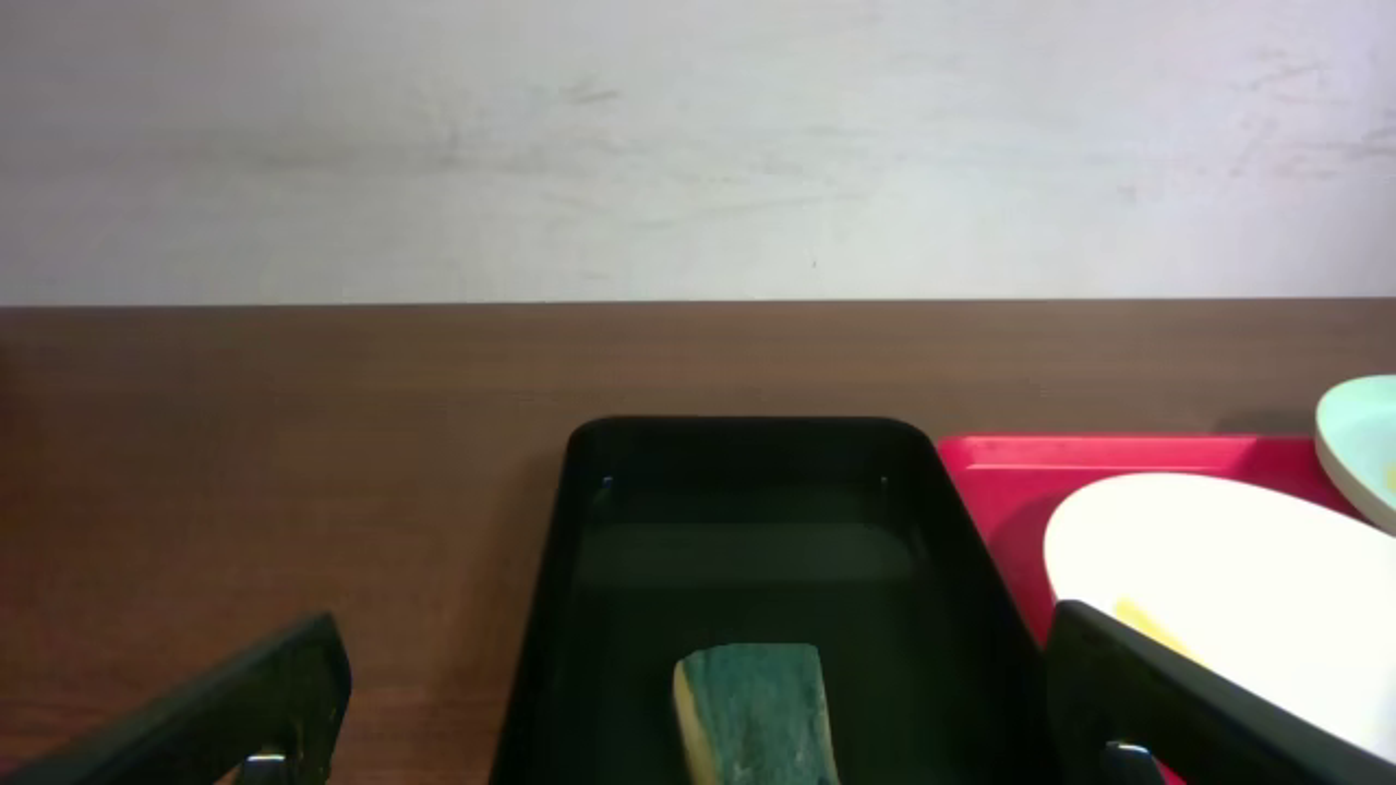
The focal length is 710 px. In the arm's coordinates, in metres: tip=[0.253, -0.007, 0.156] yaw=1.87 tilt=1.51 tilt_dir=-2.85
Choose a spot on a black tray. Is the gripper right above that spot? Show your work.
Black tray: pixel (753, 530)
Going straight down, the gripper lands: below the picture
Offset right in the picture ~ 0.032 m
Offset up in the picture ~ 0.215 m
Picture right, in the arm's axes = (cos(yaw), sin(yaw)) = (cos(1.87), sin(1.87)) = (-0.295, 0.956)
Picture up, in the arm's axes = (-sin(yaw), cos(yaw)) = (-0.956, -0.295)
Move = offset right * picture right + offset up * picture up = 0.032 * (-0.295, 0.956) + 0.215 * (-0.956, -0.295) = (-0.215, -0.033) m
New position = tip + move = (0.253, -0.007) + (-0.215, -0.033) = (0.038, -0.040) m
Distance to move = sqrt((-0.215)**2 + (-0.033)**2) = 0.218 m
Lined up (within 0.02 m)? 0.218 >= 0.02, so no
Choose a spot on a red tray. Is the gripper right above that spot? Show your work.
Red tray: pixel (1015, 472)
Going straight down, the gripper lands: below the picture
Offset right in the picture ~ 0.187 m
Offset up in the picture ~ 0.268 m
Picture right, in the arm's axes = (cos(yaw), sin(yaw)) = (cos(1.87), sin(1.87)) = (-0.295, 0.956)
Picture up, in the arm's axes = (-sin(yaw), cos(yaw)) = (-0.956, -0.295)
Move = offset right * picture right + offset up * picture up = 0.187 * (-0.295, 0.956) + 0.268 * (-0.956, -0.295) = (-0.311, 0.100) m
New position = tip + move = (0.253, -0.007) + (-0.311, 0.100) = (-0.058, 0.093) m
Distance to move = sqrt((-0.311)**2 + 0.100**2) = 0.327 m
Lined up (within 0.02 m)? 0.327 >= 0.02, so no
